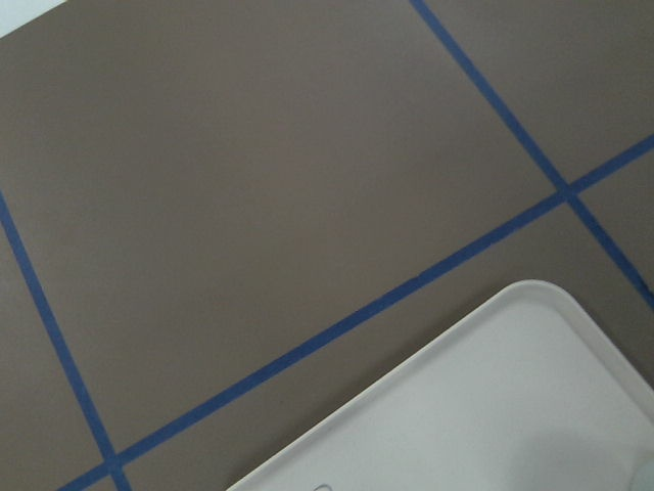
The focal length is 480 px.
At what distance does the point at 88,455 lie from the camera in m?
0.353

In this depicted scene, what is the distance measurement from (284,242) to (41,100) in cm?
26.2

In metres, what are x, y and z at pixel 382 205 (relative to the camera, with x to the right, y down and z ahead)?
(0.043, -0.034, 0.375)

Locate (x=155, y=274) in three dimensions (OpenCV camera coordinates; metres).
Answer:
(-0.137, 0.021, 0.380)

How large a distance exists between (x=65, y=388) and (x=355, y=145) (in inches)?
11.65

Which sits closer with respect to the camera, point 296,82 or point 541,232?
point 541,232

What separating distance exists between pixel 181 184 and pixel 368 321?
190 mm

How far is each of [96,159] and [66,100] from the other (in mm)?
67

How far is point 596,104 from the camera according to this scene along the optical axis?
0.376 metres

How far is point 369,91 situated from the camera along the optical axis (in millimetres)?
397

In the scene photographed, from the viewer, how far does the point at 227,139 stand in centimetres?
40.0

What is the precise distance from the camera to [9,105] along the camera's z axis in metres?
0.428

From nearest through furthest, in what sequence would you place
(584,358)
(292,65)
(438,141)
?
(584,358) < (438,141) < (292,65)

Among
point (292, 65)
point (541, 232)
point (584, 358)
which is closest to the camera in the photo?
point (584, 358)

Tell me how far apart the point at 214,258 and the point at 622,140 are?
333 mm

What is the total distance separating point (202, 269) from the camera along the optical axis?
37.7 centimetres

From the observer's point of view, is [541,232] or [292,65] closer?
[541,232]

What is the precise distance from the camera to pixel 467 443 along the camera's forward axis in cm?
32.9

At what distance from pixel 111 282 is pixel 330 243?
0.179 meters

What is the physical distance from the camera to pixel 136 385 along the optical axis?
362mm

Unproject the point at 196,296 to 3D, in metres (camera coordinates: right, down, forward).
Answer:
(-0.103, 0.038, 0.373)

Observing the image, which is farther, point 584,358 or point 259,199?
point 259,199

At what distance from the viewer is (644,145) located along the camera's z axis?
0.365m
